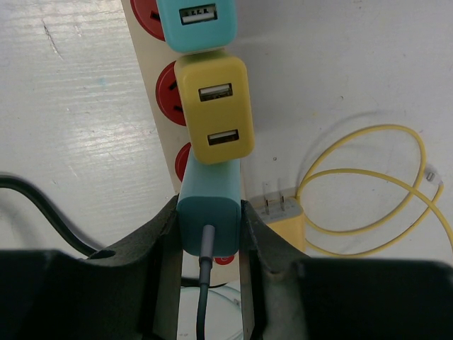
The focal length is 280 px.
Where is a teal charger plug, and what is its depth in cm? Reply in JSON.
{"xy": [209, 195], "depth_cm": 11.6}
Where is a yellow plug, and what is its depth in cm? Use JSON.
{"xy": [211, 78], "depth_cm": 9.7}
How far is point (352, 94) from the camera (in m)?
0.194
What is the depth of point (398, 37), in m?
0.180
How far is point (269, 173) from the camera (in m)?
0.215
